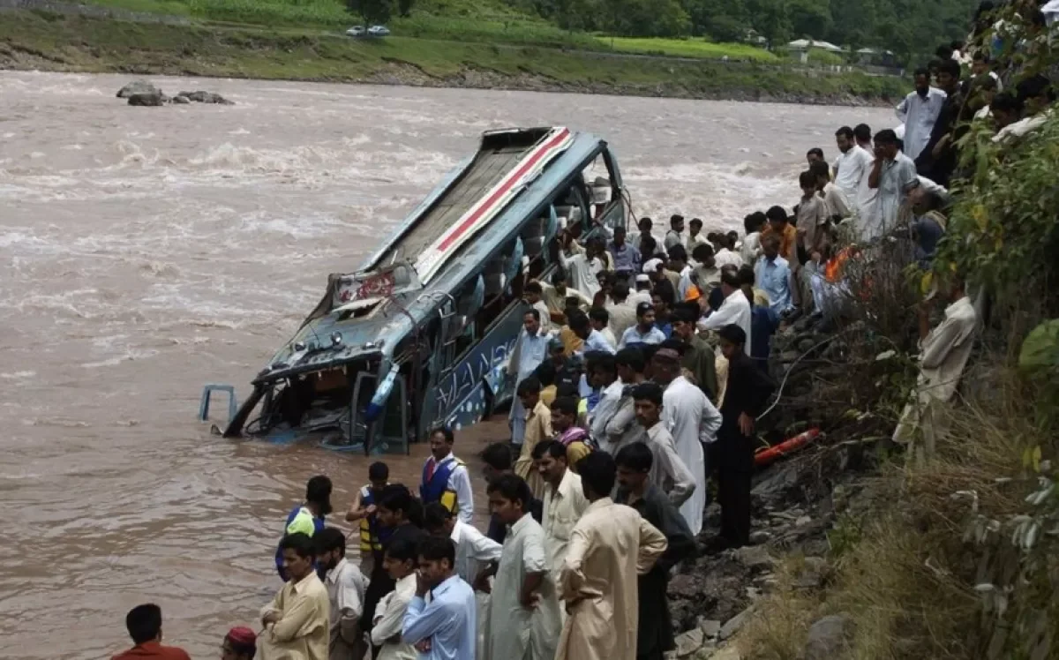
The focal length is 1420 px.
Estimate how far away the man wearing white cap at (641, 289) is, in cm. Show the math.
Edges: (646, 274), (633, 309)
Actual size ≈ 33.8 cm
Apparent size = √((646 - 633)² + (309 - 274)²) = 37 px
Distance = focal length · actual size / apparent size = 1420 · 33.8 / 37 = 1297.2 cm
